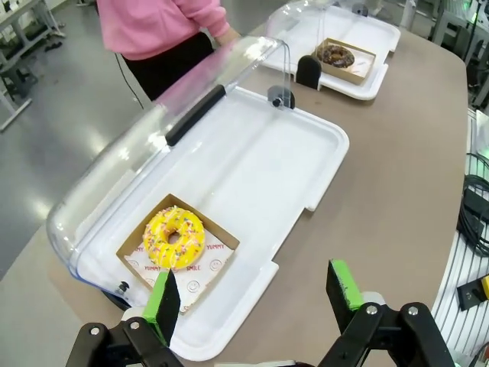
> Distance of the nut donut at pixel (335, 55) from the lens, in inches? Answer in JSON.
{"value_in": 23.7}
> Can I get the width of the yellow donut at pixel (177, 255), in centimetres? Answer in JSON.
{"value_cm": 9.3}
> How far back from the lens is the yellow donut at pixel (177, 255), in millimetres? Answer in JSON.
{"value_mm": 374}
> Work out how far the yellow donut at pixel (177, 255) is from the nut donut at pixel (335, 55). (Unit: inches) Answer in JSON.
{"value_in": 22.6}
